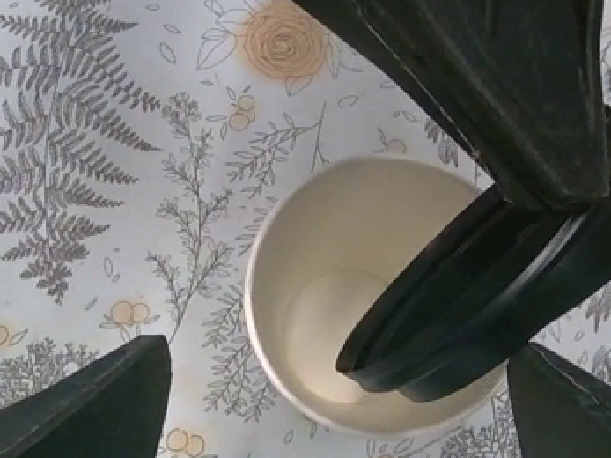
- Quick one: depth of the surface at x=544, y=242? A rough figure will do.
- 13 centimetres.
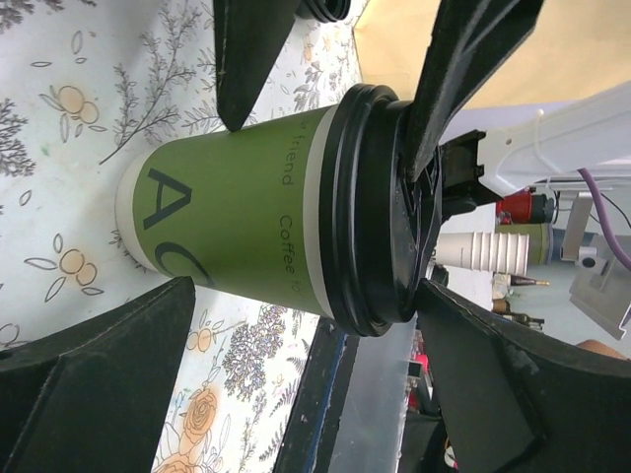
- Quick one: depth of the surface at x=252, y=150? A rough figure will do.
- 13 centimetres.
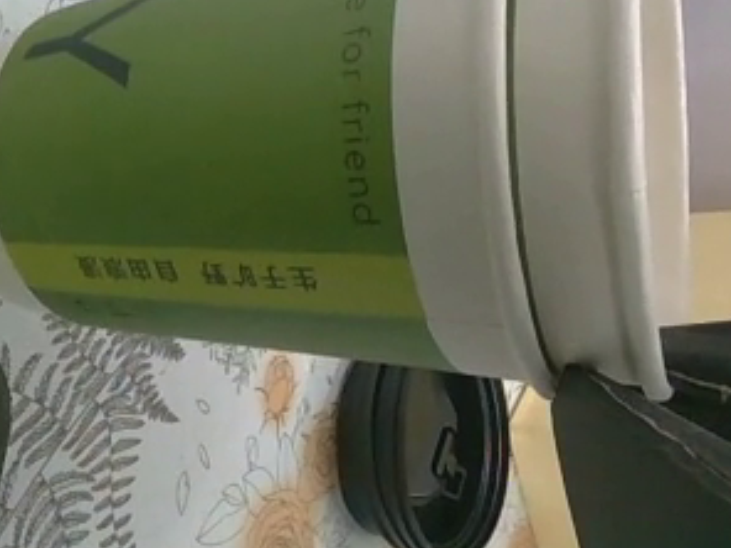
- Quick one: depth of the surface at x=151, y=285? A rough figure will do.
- 17 centimetres.
